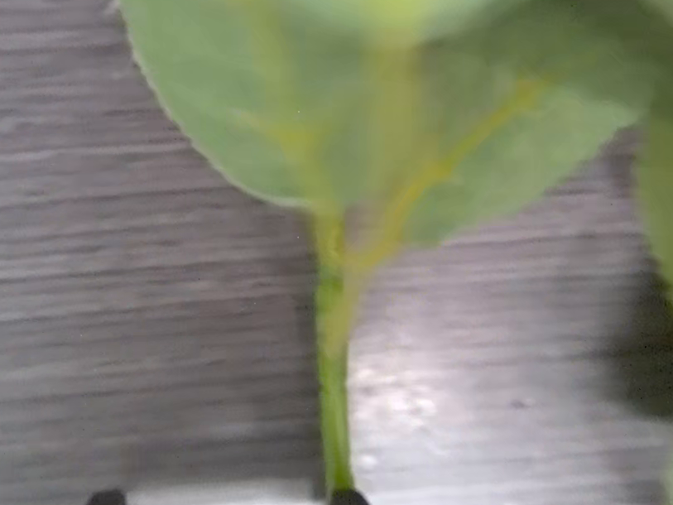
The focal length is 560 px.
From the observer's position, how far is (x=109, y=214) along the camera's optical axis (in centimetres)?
8.2

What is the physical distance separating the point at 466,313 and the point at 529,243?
0.049 ft

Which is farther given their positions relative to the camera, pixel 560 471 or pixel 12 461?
pixel 560 471

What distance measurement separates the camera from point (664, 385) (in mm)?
117

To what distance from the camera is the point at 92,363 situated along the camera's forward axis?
0.09 m

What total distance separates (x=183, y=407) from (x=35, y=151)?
4.8 centimetres

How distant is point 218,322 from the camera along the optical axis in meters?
0.09

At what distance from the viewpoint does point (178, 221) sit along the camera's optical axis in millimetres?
86

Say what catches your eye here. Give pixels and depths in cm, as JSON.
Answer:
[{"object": "leaf stalk", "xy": [333, 380], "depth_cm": 9.9}]

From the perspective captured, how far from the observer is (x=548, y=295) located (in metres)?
0.11

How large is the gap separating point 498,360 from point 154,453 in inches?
2.49

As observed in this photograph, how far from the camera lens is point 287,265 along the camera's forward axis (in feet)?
0.30

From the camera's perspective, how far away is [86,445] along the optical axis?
95 mm

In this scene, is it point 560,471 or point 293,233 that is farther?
point 560,471

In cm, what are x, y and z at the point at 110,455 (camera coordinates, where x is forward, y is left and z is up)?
(9.7, 4.1, -3.4)

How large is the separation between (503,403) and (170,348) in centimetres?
6.1

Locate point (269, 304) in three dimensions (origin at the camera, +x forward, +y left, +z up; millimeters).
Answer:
(94, 12, -8)
